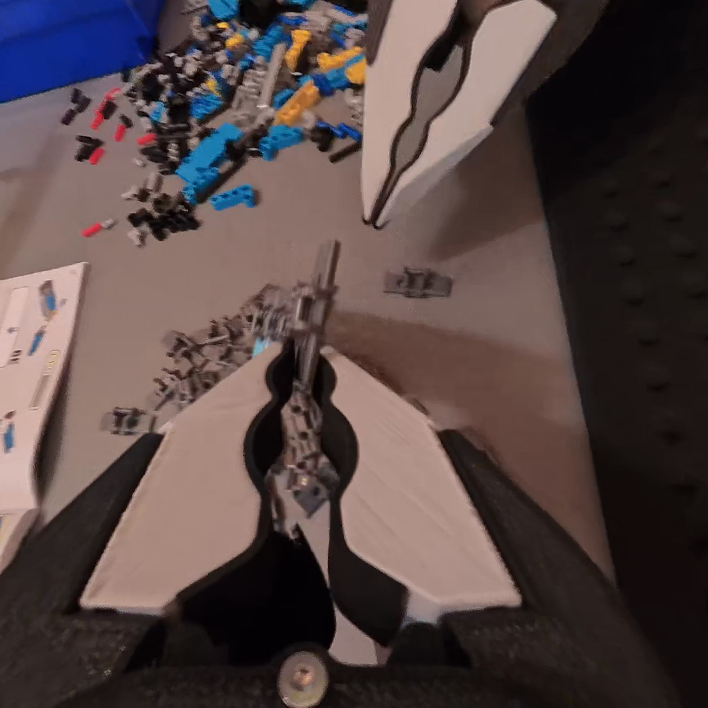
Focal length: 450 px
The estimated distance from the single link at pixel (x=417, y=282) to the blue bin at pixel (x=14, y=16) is 42 cm.
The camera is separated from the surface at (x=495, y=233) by 28 cm.
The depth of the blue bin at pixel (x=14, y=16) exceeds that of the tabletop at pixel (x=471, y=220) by 9 cm.
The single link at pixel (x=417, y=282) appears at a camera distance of 27 cm.
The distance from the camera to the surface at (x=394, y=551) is 7 cm.
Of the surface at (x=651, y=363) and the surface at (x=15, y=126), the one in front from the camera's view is the surface at (x=651, y=363).
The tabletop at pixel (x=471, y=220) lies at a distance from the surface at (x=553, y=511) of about 17 cm.
